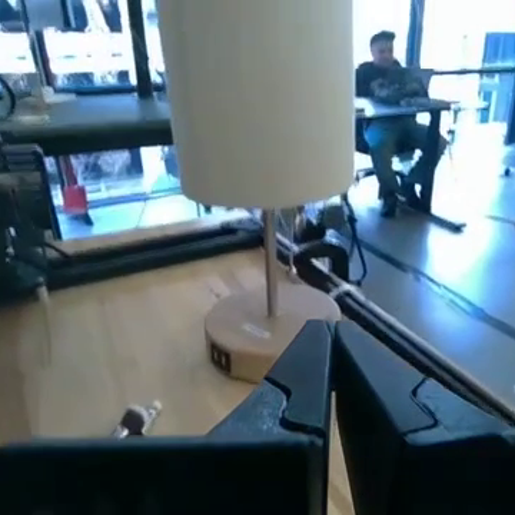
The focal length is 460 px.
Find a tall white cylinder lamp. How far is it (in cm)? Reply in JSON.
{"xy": [256, 52], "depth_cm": 31.4}
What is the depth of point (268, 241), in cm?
43.4
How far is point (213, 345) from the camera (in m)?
0.442
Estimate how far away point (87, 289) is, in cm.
60.4
